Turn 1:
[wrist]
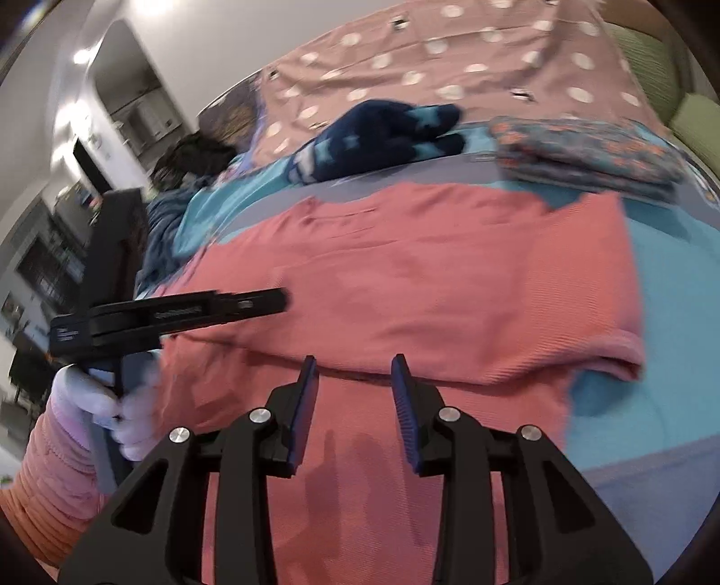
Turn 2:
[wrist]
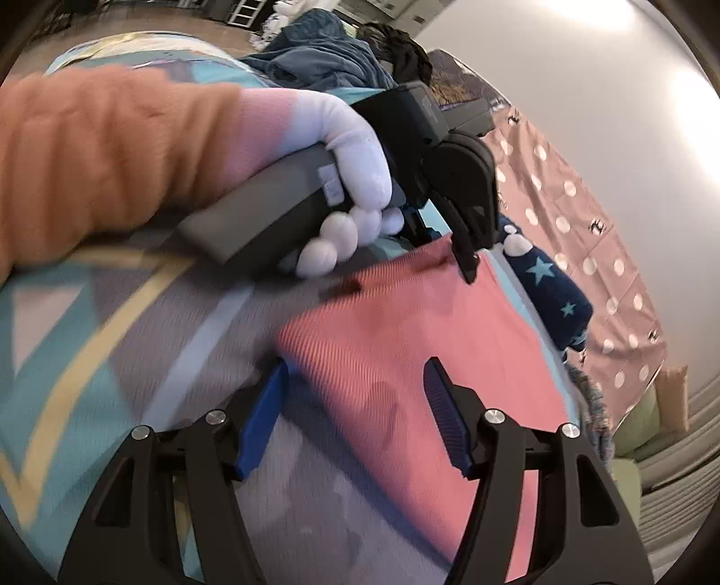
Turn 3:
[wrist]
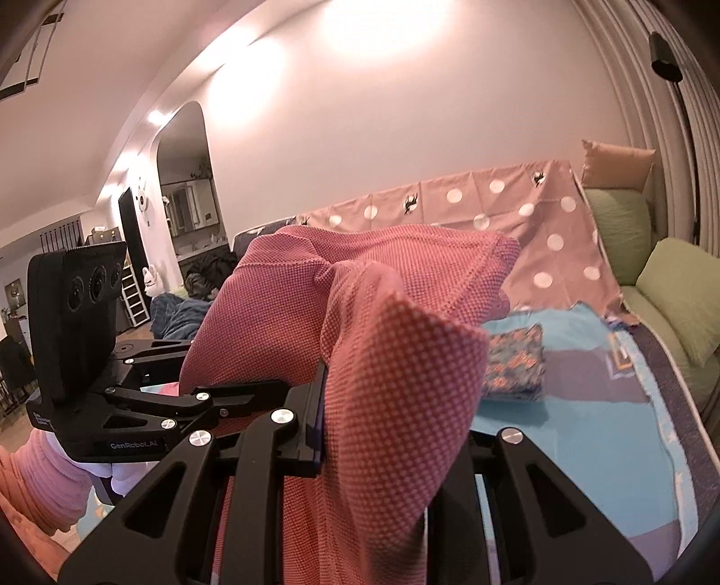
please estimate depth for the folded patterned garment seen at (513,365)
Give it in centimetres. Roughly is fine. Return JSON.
{"answer_cm": 37}
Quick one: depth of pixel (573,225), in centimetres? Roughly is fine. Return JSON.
{"answer_cm": 80}
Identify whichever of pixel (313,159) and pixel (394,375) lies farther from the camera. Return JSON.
{"answer": "pixel (313,159)"}
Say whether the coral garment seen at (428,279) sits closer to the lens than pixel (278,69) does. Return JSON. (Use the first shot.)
{"answer": true}
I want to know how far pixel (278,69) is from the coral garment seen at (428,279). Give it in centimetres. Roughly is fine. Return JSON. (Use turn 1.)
{"answer_cm": 125}
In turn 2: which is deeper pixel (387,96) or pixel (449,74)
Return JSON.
{"answer": "pixel (449,74)"}
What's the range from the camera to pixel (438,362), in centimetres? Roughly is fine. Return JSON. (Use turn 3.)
{"answer_cm": 6}
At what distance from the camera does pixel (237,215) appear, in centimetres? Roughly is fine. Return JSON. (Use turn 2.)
{"answer_cm": 10}
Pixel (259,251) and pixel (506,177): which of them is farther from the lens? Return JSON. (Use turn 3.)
{"answer": "pixel (506,177)"}
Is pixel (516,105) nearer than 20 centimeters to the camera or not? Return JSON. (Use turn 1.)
{"answer": false}
